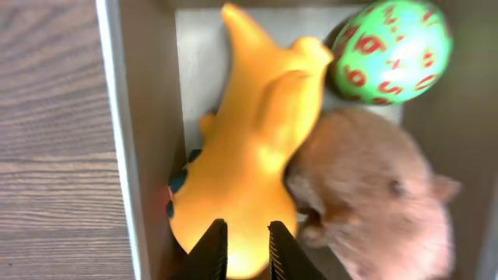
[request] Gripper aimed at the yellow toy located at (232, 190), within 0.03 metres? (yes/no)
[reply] Yes.
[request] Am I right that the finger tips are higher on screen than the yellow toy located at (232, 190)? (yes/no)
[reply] No.
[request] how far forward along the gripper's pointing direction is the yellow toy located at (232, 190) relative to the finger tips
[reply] Roughly 41 millimetres.
